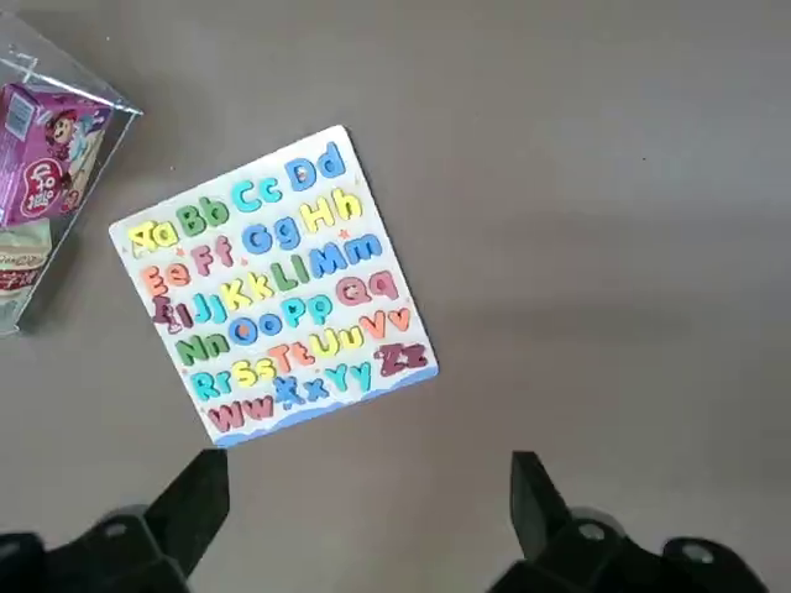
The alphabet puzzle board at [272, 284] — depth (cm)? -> The depth is 55.3 centimeters.
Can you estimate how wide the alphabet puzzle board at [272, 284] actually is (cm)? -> Something like 30.1 centimeters.
